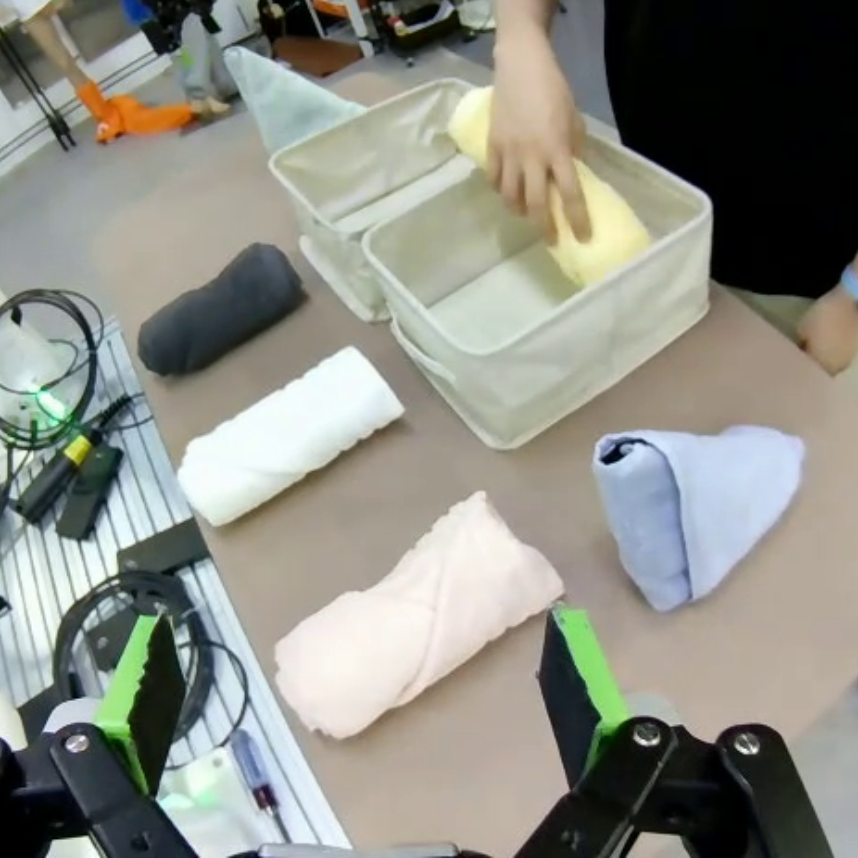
The pink towel at 423,608 lies at a distance from the yellow towel at 599,238 of about 0.357 m.
The maximum extent of the pink towel at 423,608 is roughly 0.211 m.
Out of the yellow towel at 599,238 and the pink towel at 423,608, closest to the camera is the pink towel.
